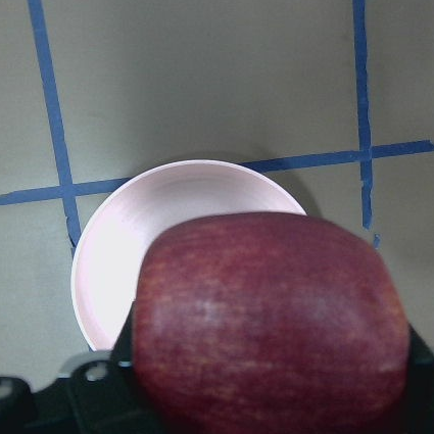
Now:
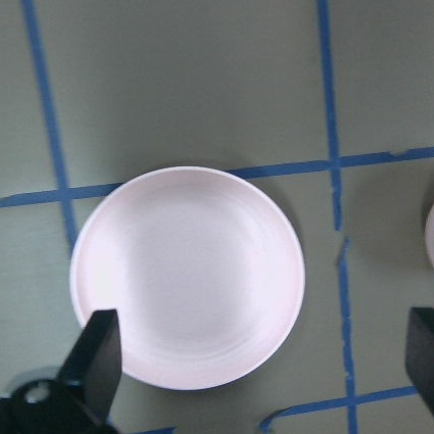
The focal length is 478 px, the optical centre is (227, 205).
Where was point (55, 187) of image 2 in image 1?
[58, 183]
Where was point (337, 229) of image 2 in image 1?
[366, 226]
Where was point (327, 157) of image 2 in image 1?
[357, 148]
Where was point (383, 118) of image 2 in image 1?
[421, 102]
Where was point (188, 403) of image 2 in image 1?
hidden
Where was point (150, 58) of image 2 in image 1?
[157, 38]
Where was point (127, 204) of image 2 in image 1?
[132, 202]
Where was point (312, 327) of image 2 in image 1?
hidden
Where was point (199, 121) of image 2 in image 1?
[212, 107]
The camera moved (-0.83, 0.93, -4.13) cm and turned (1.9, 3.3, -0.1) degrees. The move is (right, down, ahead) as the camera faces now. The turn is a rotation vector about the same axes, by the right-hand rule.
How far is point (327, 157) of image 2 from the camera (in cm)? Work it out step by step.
Same point in image 1: (357, 148)
Lens distortion: small
Without the rotation = (357, 148) rotated by (-1.9, -3.3, 0.1) degrees = (328, 165)
Disparity in y = 165 - 157 = 8 px, too small to triangulate
Depth by eye ≈ 43.3 cm
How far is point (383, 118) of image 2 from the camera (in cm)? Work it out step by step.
Same point in image 1: (421, 102)
Lens distortion: small
Without the rotation = (421, 102) rotated by (-1.9, -3.3, 0.1) degrees = (389, 121)
Disparity in x = 389 - 383 = 6 px, too small to triangulate
Depth by eye ≈ 43.5 cm
